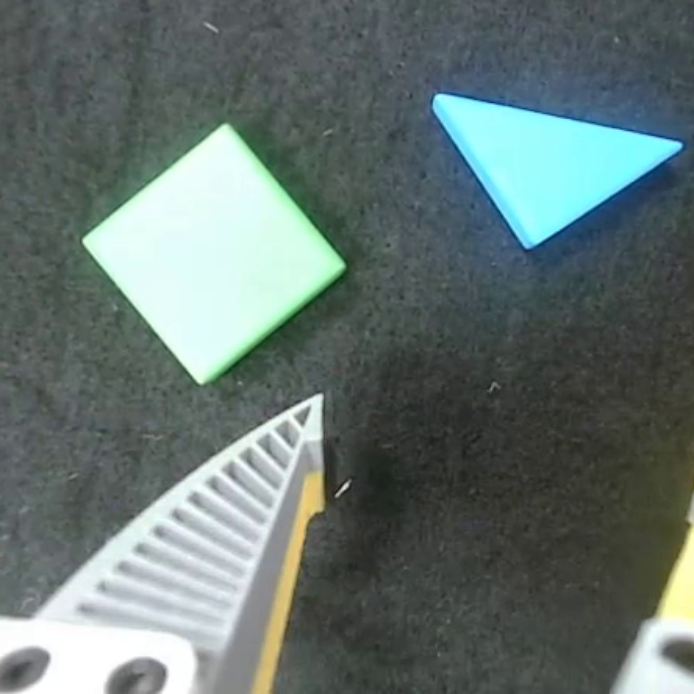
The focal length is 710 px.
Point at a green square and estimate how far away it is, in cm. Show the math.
Pixel: (214, 250)
Edges: (154, 180), (275, 327)
Size in pixels = sqrt((275 - 154)^2 + (327 - 180)^2) = 190 px
Real size ≈ 3.5 cm
Distance from the camera = focal length * real size / size in pixels = 710 * 3.5 / 190 = 13.1 cm
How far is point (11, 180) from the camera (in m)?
0.14
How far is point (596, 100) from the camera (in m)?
0.14
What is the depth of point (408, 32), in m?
0.14
